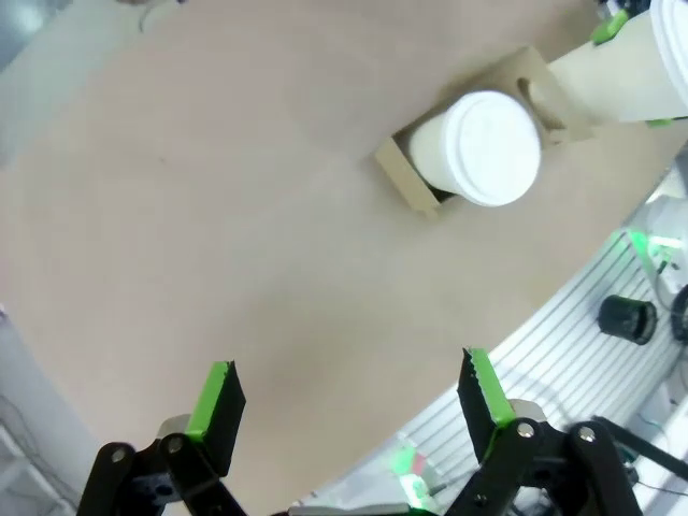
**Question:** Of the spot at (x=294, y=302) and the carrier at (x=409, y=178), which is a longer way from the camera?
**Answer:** spot at (x=294, y=302)

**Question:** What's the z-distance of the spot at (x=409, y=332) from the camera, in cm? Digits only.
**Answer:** 46.1

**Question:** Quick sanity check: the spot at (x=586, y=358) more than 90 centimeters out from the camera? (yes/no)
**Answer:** no

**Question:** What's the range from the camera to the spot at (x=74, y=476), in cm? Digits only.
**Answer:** 125.2

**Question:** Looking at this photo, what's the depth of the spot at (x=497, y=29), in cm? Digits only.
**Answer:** 44.9

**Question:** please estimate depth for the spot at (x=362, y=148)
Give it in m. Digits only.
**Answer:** 0.442

